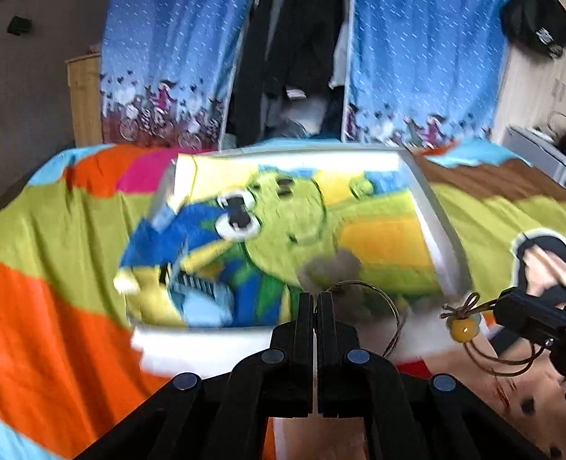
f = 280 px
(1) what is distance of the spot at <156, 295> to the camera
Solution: 27.2 centimeters.
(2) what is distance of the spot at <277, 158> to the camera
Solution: 39.2 centimeters.
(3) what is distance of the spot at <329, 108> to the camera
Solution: 125.7 centimeters.
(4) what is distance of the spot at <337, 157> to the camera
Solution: 38.6 centimeters.
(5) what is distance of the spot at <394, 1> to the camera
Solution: 67.7 centimeters.
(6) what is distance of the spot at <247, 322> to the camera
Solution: 25.9 centimeters.
